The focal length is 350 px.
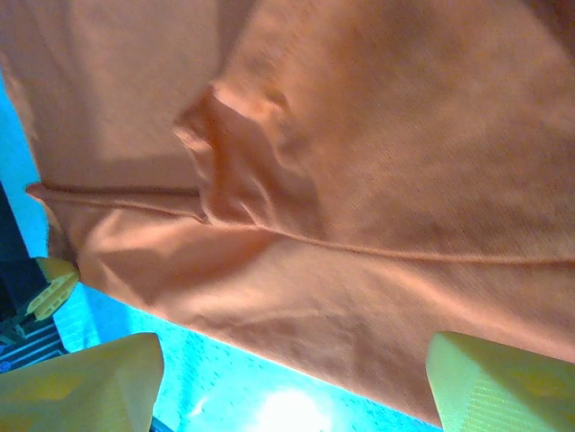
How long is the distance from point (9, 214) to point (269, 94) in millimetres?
740

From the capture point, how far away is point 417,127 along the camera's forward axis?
120mm

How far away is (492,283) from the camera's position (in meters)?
0.119

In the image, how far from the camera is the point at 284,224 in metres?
0.176

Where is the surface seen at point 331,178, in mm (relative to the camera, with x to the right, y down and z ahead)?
(18, -17, 150)

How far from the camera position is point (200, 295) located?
240 millimetres

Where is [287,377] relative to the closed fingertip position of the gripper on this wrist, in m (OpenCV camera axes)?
(-0.002, 0.062, 0.121)

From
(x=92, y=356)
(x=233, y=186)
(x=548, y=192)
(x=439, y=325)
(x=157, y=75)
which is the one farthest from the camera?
(x=157, y=75)

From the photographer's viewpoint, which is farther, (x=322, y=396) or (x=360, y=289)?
(x=322, y=396)

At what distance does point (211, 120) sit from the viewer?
0.608 ft

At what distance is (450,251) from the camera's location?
4.94 inches

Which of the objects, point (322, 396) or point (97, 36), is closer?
point (322, 396)

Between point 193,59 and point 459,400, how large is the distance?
186 mm

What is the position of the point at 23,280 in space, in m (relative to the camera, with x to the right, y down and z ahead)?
(-0.271, 0.062, 0.356)

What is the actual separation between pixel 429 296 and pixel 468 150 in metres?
0.057

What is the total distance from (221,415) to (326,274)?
20.3cm

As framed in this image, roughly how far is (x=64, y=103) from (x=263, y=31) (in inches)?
10.31

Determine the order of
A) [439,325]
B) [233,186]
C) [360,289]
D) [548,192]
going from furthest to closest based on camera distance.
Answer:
[233,186], [360,289], [439,325], [548,192]

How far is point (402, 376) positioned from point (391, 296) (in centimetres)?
3.7

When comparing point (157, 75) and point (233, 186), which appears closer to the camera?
point (233, 186)

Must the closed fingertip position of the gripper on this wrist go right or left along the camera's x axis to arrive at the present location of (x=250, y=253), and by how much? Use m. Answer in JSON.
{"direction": "left", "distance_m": 0.023}

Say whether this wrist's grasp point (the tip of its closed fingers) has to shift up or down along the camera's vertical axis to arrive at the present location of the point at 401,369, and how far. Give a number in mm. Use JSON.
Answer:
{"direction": "down", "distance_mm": 30}

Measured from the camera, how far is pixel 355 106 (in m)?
0.133

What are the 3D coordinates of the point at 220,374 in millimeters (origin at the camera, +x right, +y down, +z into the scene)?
(-53, 121, 273)

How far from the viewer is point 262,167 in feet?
0.573

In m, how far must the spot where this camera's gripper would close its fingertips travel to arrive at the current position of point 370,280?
0.068

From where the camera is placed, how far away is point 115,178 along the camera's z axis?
29.3 cm
